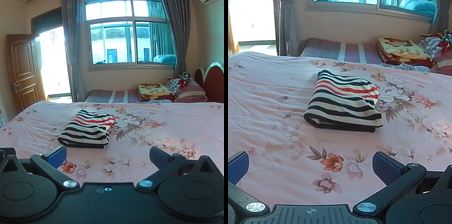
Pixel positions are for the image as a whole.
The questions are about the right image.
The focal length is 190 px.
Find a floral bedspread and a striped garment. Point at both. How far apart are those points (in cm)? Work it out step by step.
Floral bedspread: at (240, 114), depth ≈ 57.3 cm
Striped garment: at (344, 103), depth ≈ 55.1 cm
Gap in the image plane ≈ 32.5 cm
Depth gap = 57.3 − 55.1 = 2.2 cm
Straight-line distance = √(gap in the image plane² + depth gap²) = √(32.5² + 2.2²) = 32.6 cm
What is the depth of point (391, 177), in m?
0.11
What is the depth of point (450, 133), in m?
0.49
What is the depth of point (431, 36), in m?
1.67
